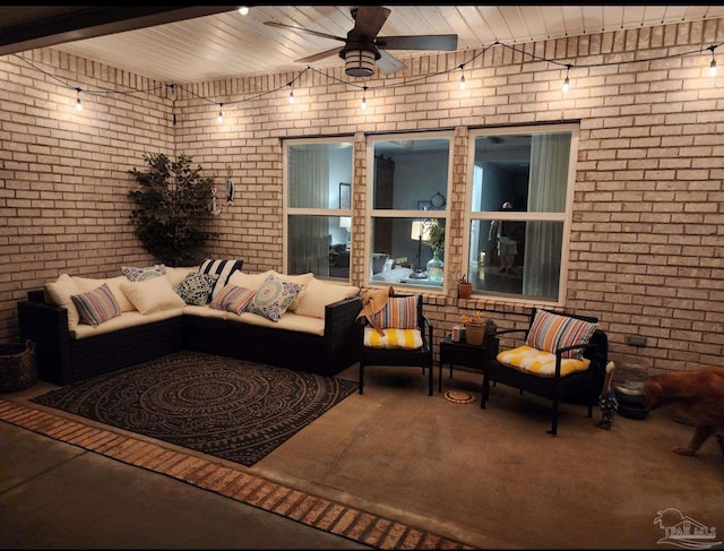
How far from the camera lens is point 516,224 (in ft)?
14.9

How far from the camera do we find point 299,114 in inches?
204

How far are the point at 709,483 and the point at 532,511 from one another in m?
1.19

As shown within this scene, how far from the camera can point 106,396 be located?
3.69m

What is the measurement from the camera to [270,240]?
5.53 m

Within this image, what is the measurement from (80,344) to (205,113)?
10.4 feet

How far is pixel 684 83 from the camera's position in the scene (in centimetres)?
362

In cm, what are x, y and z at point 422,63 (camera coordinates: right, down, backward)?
(58, -204, -451)

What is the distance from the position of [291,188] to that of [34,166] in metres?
2.53

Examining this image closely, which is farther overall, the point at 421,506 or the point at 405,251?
the point at 405,251

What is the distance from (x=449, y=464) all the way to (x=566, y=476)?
0.67 metres

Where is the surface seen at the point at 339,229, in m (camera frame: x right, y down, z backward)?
(-0.25, -0.53, -5.37)

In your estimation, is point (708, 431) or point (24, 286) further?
point (24, 286)

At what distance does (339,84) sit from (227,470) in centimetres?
388

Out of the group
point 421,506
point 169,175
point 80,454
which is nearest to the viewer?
point 421,506

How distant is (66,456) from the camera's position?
281 centimetres

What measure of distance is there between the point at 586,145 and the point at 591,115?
240 millimetres

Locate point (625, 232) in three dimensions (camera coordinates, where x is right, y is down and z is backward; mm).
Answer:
(2200, -360, -3914)

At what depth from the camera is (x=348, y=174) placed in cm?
521

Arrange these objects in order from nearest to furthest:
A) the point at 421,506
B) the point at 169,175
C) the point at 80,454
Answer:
the point at 421,506, the point at 80,454, the point at 169,175

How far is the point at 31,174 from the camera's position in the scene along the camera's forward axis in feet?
14.7

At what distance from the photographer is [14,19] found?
2.46m
